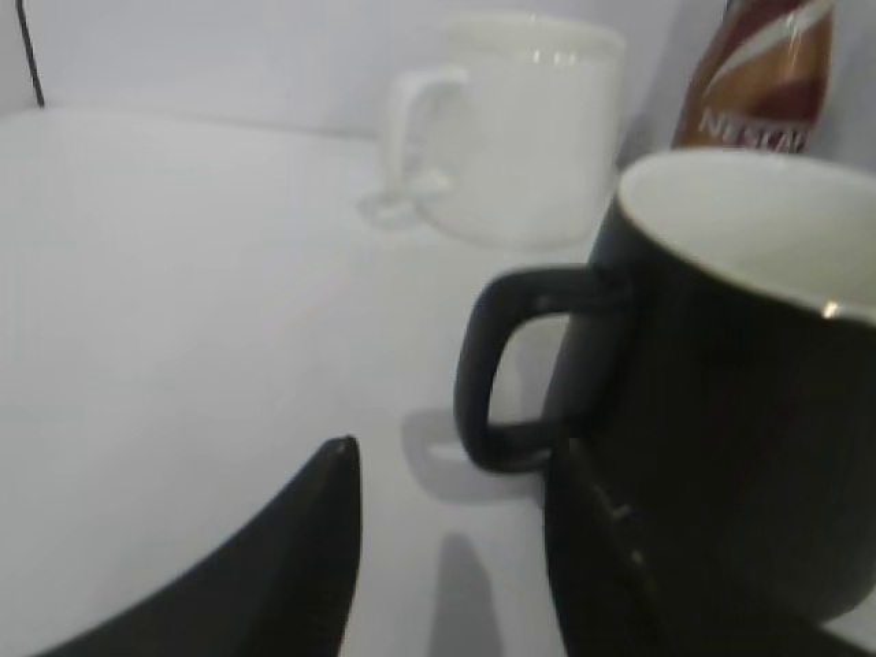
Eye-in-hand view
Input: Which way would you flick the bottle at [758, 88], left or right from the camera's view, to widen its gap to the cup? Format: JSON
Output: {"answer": "right"}
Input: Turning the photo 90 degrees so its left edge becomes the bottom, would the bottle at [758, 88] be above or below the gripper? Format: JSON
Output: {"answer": "above"}
